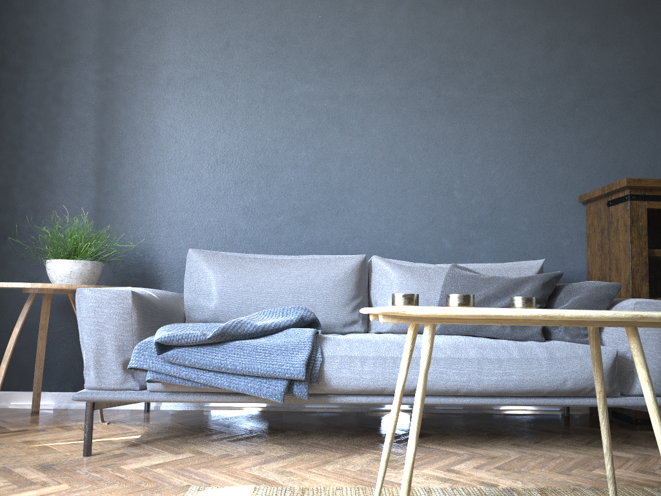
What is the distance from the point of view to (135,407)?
2891 mm

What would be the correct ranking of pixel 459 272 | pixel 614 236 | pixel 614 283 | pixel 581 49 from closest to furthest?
1. pixel 614 283
2. pixel 459 272
3. pixel 614 236
4. pixel 581 49

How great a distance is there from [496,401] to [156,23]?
2556 millimetres

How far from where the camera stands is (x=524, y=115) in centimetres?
317

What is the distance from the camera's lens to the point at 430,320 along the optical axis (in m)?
1.33

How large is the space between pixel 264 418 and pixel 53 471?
3.51ft

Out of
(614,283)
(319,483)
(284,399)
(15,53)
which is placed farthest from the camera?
(15,53)

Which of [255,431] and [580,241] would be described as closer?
[255,431]

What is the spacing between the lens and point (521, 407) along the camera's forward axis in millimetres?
3023

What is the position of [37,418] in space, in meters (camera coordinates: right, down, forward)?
(-1.35, 0.74, 2.63)

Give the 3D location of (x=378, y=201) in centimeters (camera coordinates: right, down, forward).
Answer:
(26, -30, 307)

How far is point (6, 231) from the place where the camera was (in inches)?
116

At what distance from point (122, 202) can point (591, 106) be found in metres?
2.61

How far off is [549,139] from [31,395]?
3039 millimetres

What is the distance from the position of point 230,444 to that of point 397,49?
2.22 metres

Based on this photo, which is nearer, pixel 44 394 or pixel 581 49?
pixel 44 394

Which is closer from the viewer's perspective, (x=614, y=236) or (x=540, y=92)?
(x=614, y=236)

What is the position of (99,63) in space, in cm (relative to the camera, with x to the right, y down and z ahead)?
(-123, -103, 304)

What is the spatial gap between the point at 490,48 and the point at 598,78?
632mm

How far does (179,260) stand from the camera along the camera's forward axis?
2984mm

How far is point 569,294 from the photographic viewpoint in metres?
2.39

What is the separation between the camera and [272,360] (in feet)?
6.56

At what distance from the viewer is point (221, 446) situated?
85.8 inches
